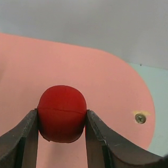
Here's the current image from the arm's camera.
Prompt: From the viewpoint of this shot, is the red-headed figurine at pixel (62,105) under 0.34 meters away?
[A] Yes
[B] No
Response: [A]

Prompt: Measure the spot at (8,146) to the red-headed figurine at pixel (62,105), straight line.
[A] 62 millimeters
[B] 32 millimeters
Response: [A]

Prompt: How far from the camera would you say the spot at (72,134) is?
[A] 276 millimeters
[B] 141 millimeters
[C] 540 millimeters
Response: [B]

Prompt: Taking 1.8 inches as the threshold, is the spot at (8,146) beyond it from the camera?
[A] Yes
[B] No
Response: [A]

